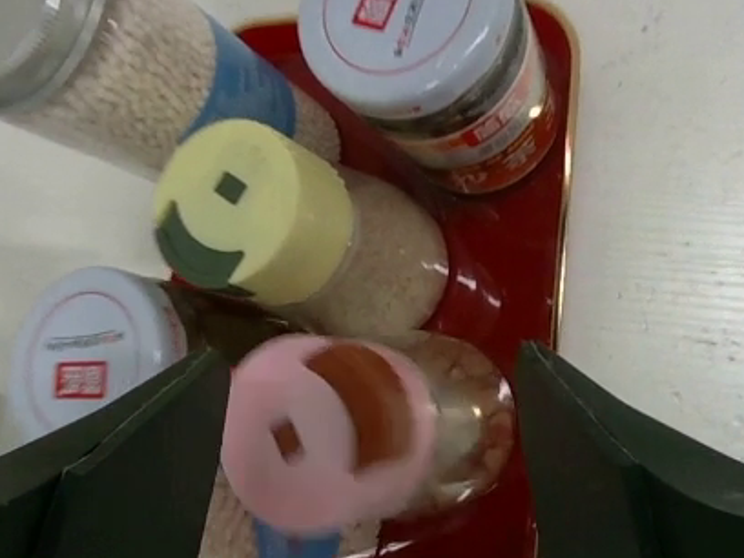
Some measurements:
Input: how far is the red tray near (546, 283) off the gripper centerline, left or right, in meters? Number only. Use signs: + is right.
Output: +0.06
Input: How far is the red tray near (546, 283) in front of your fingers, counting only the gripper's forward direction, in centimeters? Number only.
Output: 8
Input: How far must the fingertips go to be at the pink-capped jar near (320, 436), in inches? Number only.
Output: 1
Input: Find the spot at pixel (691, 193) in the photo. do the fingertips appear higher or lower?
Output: lower
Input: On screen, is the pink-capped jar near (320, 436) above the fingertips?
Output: no
